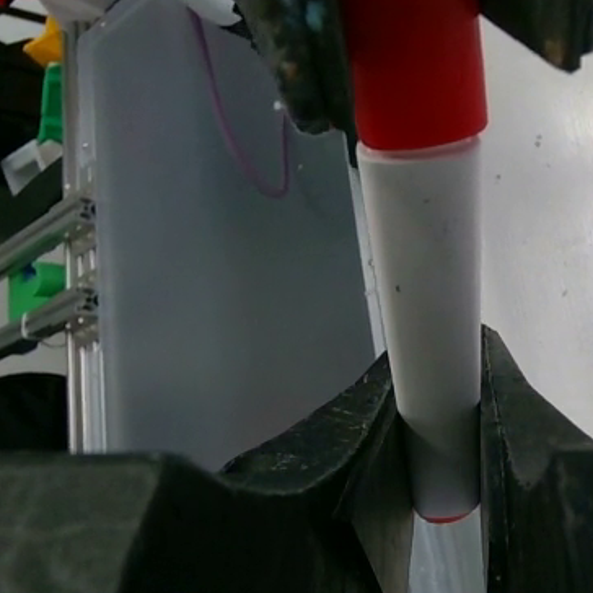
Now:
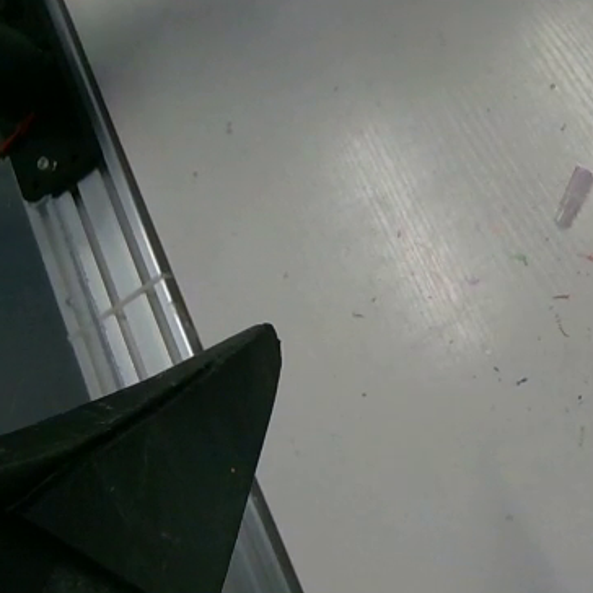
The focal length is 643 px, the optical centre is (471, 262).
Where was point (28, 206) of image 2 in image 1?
[350, 169]
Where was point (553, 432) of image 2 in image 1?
out of view
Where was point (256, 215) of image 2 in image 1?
[548, 230]
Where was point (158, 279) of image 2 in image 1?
hidden
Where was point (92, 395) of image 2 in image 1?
[376, 345]
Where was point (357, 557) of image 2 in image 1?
hidden
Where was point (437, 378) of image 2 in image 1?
out of view
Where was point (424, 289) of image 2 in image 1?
out of view
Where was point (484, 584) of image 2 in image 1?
out of view
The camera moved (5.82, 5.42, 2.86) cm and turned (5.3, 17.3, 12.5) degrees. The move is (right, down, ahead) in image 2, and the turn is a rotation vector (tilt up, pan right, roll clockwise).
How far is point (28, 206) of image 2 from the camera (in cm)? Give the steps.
Same point in image 1: (350, 169)
Lens distortion: too large to triangulate
Depth ≈ 48.4 cm
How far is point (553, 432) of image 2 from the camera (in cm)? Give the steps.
Same point in image 1: out of view, so can't triangulate
Depth ≈ 35.1 cm
